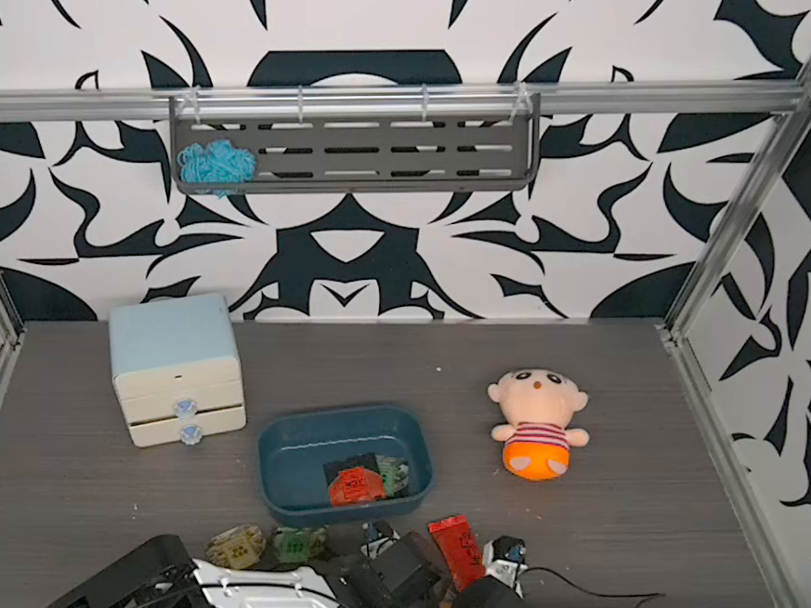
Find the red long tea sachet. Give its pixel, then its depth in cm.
(456, 542), 95.2 cm
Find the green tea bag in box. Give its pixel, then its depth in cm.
(396, 473), 102.6 cm
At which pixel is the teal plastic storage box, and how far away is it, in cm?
(295, 447), 105.3 cm
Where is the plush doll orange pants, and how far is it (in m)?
(537, 436), 1.006 m
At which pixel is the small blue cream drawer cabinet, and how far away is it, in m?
(177, 372), 0.968 m
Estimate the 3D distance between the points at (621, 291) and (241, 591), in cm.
96.2
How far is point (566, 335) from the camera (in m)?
1.249
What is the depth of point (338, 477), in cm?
102.1
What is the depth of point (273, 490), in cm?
101.5
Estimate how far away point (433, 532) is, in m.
0.971
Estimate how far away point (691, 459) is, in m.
1.059
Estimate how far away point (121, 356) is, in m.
0.970
